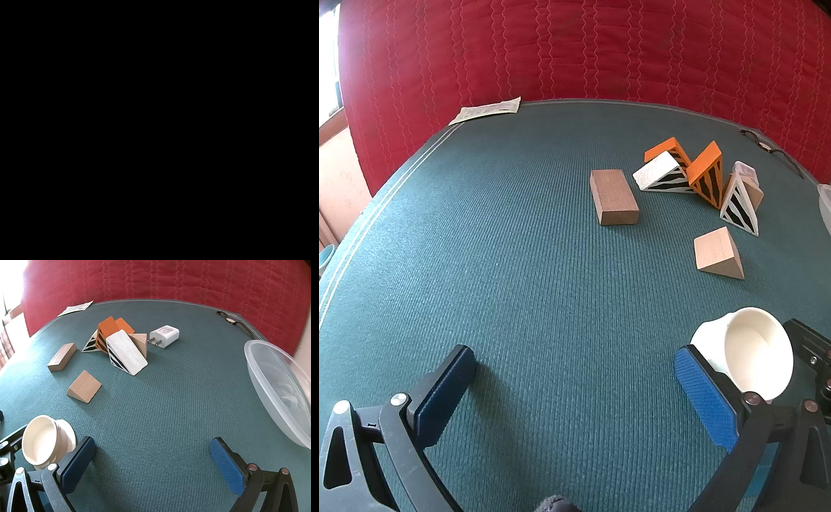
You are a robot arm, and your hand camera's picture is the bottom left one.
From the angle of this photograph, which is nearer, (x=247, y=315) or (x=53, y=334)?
(x=53, y=334)

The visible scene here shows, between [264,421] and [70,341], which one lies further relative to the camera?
[70,341]

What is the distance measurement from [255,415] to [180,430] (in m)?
0.098

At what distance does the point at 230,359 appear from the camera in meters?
0.201

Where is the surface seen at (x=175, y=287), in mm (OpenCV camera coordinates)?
(82, -400, 437)

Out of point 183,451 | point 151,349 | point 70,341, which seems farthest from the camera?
point 70,341

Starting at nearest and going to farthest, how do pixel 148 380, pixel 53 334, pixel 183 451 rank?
pixel 183 451 → pixel 148 380 → pixel 53 334

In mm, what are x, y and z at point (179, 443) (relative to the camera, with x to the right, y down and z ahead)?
(21, 49, 109)

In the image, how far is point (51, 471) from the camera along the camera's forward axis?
0.050 metres

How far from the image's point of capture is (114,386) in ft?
0.496

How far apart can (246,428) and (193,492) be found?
87 mm

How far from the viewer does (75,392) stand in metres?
0.127

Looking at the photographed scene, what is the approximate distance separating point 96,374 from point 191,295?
1.674ft

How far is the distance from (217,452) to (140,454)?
2.47 inches

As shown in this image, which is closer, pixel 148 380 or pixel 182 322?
pixel 148 380

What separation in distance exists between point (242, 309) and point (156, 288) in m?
0.376

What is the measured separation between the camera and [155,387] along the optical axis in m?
0.152

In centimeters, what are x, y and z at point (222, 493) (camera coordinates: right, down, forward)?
(5.7, 8.7, 7.6)

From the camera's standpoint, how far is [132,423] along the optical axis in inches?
4.76

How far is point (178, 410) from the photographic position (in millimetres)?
132

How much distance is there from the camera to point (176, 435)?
0.114m

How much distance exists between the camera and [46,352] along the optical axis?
21.6cm

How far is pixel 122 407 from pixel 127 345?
0.078 metres
